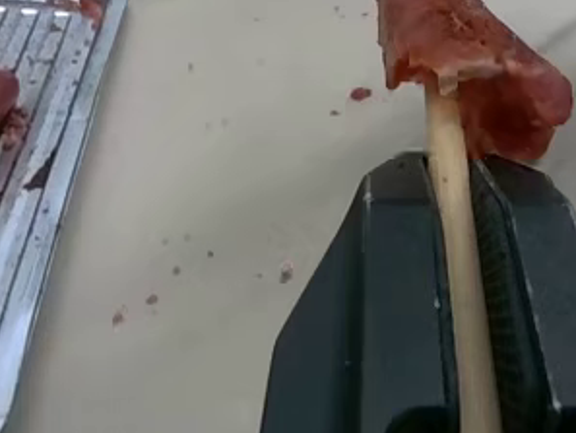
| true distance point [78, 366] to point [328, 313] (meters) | 0.151 |
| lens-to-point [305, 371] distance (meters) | 0.066 |
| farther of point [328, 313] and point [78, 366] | point [78, 366] |
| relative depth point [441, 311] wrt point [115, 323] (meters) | -0.152 |
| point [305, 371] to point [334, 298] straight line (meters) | 0.008 |
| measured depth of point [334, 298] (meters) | 0.072 |
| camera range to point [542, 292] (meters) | 0.066 |
